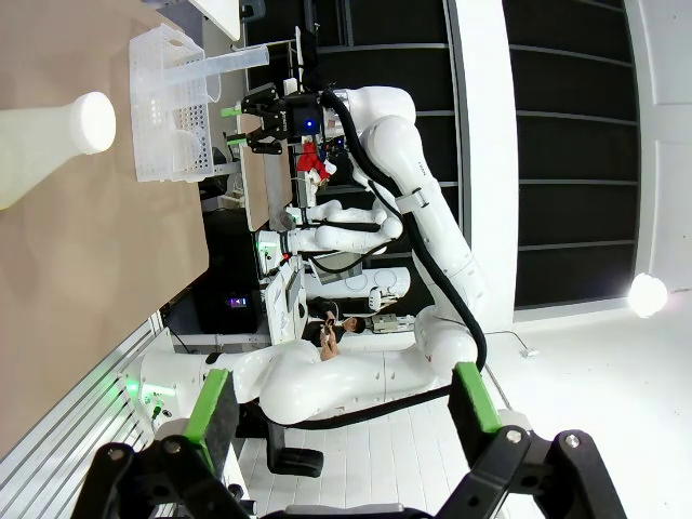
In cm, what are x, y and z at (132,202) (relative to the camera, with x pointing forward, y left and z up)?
(58.4, 35.5, 10.8)

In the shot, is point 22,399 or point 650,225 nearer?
point 22,399

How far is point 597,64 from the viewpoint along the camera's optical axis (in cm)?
377.4

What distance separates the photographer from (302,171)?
379.9 centimetres

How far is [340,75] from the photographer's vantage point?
4.177 m

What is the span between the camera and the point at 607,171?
4174 mm

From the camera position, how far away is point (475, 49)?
3.768 meters

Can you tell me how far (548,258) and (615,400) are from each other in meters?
2.195

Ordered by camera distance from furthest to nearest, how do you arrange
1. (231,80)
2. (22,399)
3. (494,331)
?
(494,331)
(231,80)
(22,399)

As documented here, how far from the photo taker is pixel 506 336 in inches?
171.19

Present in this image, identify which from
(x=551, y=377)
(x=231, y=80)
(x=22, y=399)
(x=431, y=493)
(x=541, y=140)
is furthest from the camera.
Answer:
(x=541, y=140)

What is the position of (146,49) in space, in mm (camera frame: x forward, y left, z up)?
(566, 358, 395)

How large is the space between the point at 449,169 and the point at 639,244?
121.30 inches

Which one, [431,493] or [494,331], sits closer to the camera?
[431,493]

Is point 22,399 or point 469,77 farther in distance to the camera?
point 469,77

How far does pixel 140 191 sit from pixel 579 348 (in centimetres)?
441.0

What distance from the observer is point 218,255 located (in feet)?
8.070

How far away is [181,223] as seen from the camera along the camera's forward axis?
30.35 inches

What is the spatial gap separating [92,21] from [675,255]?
18.266ft

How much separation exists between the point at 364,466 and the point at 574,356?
102.78 inches

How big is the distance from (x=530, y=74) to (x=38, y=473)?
5112 millimetres

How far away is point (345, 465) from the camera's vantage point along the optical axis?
254.4cm

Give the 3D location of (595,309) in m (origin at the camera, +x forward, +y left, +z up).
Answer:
(4.434, -3.331, -0.563)
